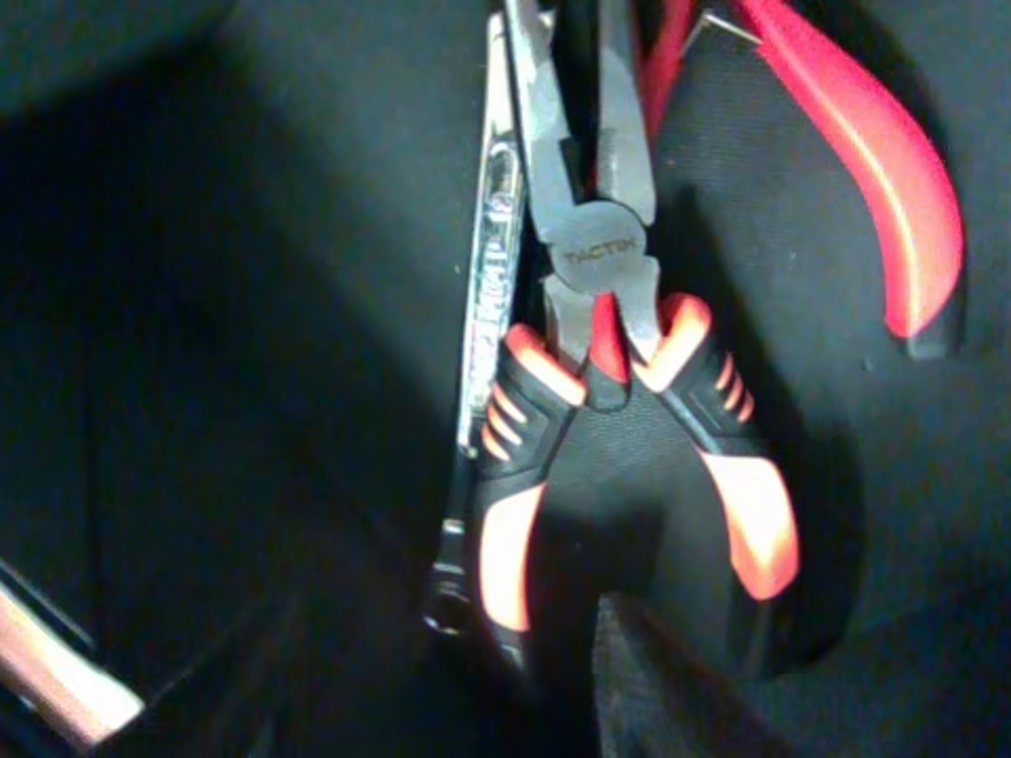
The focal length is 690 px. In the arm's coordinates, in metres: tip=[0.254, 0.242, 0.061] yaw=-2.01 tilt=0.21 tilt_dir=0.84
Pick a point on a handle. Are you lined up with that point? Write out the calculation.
Handle: pixel (536, 390)
Where the gripper would land: (493, 474)
Gap right in the image ≈ 0.008 m
Gap up in the image ≈ 0.019 m
Image right, in the arm's axes = (cos(yaw), sin(yaw)) = (cos(-2.01), sin(-2.01)) = (-0.425, -0.905)
Image up, in the arm's axes = (-sin(yaw), cos(yaw)) = (0.905, -0.425)
Move = gap right × image right + gap up × image up = 0.008 × (-0.425, -0.905) + 0.019 × (0.905, -0.425) = (0.014, -0.015) m
Goal = tip + move = (0.254, 0.242) + (0.014, -0.015) = (0.268, 0.227) m
Length of the move = √(0.014² + (-0.015)²) = 0.021 m
Lined up (within 0.02 m)? 0.021 ≥ 0.02, so no
